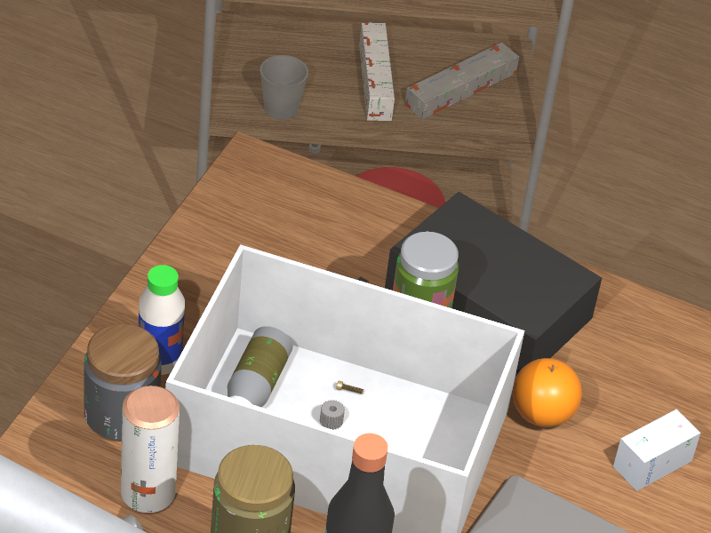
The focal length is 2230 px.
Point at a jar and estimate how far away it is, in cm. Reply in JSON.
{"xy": [116, 374], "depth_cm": 214.1}
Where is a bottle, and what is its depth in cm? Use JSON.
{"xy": [259, 366], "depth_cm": 223.5}
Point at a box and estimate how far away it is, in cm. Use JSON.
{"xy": [511, 277], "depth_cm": 232.8}
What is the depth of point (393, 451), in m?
2.08
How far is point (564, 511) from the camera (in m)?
2.18
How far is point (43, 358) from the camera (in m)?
3.44
